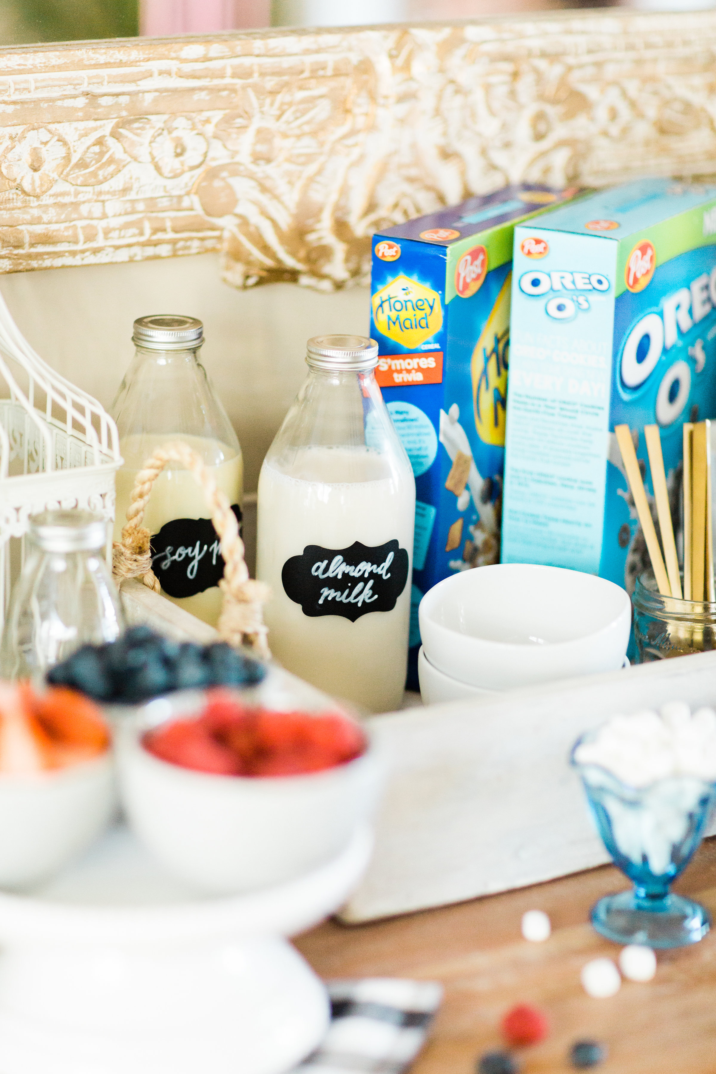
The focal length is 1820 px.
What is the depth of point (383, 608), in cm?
109.3
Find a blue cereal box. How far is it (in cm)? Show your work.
Position in the image: (452, 370)
Edge pixels: (413, 684), (456, 207)
Size in the image = sqrt((456 - 413)^2 + (684 - 207)^2) = 479 px
Real size: about 30.0 cm
Distance from the camera = focal length * real size / size in the image = 1820 * 30.0 / 479 = 114.0 cm
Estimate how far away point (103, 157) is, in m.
1.128
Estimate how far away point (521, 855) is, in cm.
96.4
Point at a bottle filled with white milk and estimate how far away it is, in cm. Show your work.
Position in the image: (340, 532)
Edge pixels: (334, 335), (344, 696)
Size in the image = sqrt((344 - 334)^2 + (696 - 335)^2) = 361 px
Real size: about 21.5 cm
Distance from the camera = focal length * real size / size in the image = 1820 * 21.5 / 361 = 108.4 cm
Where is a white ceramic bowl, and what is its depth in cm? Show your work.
Position in the image: (242, 816)
Edge pixels: (125, 810), (363, 821)
Size in the image = sqrt((363 - 125)^2 + (821 - 810)^2) = 238 px
Real size: about 10.2 cm
Distance from the camera = focal length * real size / size in the image = 1820 * 10.2 / 238 = 78.0 cm
